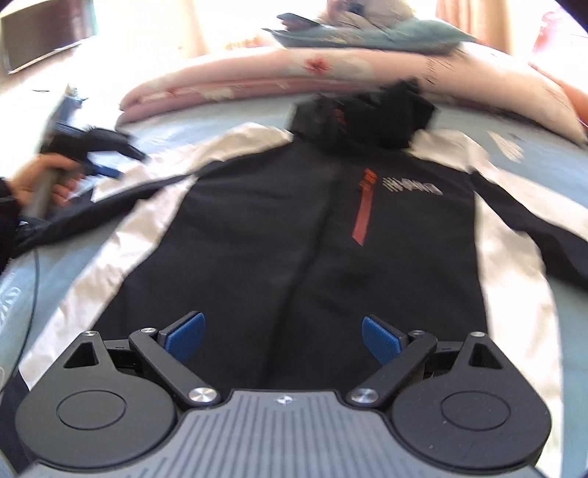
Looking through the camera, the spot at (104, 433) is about 37 millimeters away.
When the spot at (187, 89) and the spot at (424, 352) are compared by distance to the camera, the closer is the spot at (424, 352).
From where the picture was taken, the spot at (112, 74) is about 1357 millimeters away.
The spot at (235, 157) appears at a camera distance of 435 millimeters.
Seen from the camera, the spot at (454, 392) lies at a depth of 50 millimeters.
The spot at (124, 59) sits 1397 millimeters from the camera.
